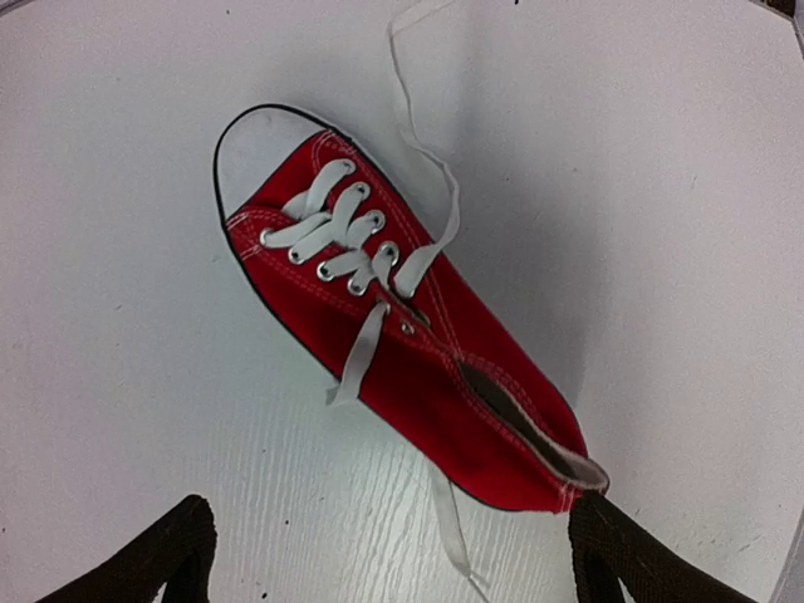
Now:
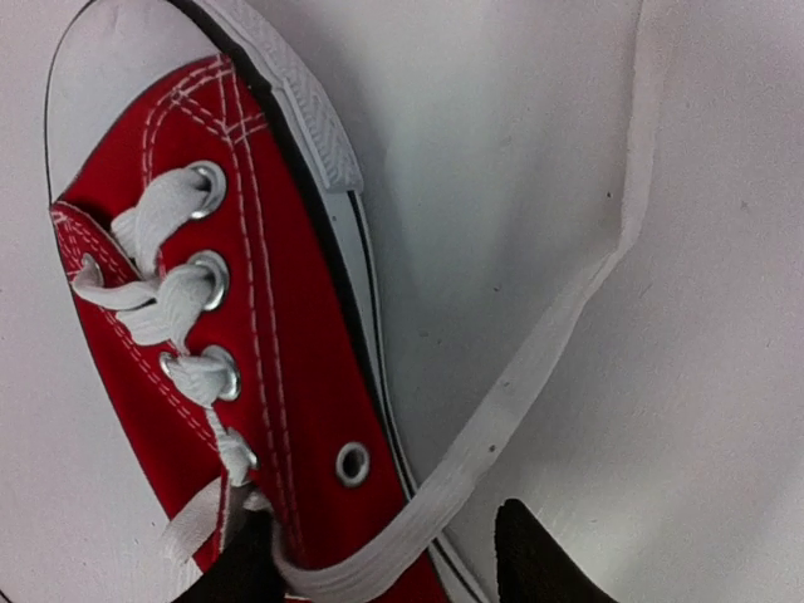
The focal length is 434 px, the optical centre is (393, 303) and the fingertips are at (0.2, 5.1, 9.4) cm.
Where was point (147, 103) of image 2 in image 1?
[308, 145]
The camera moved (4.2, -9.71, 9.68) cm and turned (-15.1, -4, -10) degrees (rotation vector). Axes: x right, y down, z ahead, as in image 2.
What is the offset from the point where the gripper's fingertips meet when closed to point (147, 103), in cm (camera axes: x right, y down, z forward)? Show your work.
Same point in image 1: (308, 145)
Lens distortion: too large to triangulate
Estimated depth ≈ 7.6 cm
Right of the camera ≈ -5.2 cm
Down from the camera ≈ -4.3 cm
Offset = (right, down, depth) - fingertips = (-5.2, -4.3, 7.6) - (0.2, 5.1, 9.4) = (-5.4, -9.4, -1.8) cm
Between the fingers? no
